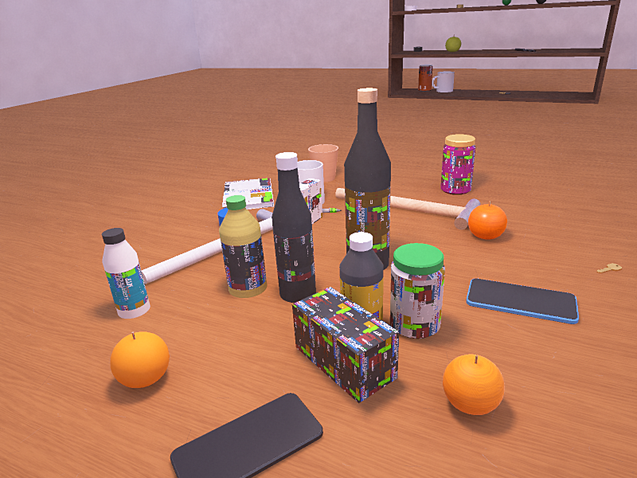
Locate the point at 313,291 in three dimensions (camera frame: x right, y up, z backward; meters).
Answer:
(-0.008, -0.084, -0.738)

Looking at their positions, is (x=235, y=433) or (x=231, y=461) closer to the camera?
(x=231, y=461)

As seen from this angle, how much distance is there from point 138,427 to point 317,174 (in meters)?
0.667

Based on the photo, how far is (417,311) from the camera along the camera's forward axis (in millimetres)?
609

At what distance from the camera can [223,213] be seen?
0.992m

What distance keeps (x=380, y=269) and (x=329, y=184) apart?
629 millimetres

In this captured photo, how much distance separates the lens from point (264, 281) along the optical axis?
0.763 meters

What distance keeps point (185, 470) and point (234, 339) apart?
0.700ft

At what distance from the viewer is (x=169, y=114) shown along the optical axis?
2185mm

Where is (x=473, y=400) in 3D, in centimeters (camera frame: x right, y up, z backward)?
(16.4, -17.0, -48.6)

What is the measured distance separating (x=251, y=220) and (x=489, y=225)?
1.451ft

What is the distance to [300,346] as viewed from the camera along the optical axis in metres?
0.619

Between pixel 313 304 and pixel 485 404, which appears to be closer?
pixel 485 404

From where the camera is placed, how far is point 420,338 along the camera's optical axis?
24.81 inches

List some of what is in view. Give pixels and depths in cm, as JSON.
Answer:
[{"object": "cup", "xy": [326, 158], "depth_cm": 118.9}, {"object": "bottle", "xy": [362, 275], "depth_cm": 59.9}, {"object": "hammer", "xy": [431, 208], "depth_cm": 99.3}, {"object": "phone", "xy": [523, 300], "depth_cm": 69.0}]

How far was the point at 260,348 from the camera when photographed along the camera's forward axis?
2.086 ft

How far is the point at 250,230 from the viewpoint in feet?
2.319

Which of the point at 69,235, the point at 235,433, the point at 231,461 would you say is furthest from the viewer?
the point at 69,235
